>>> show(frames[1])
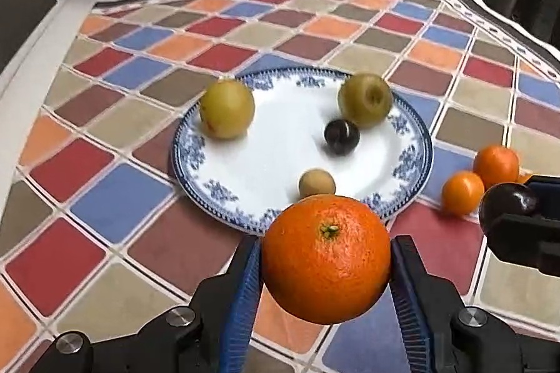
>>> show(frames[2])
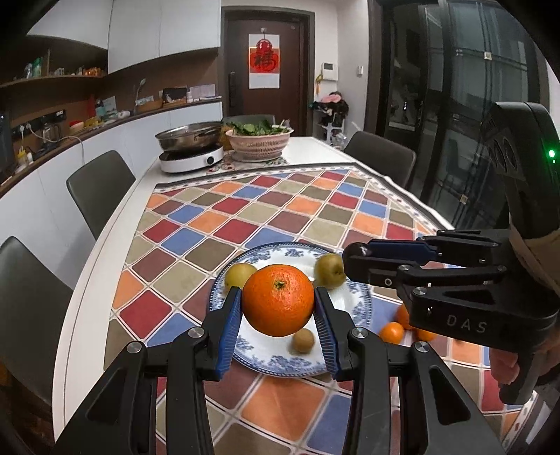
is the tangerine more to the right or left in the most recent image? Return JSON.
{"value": "right"}
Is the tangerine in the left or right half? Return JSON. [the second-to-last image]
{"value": "right"}
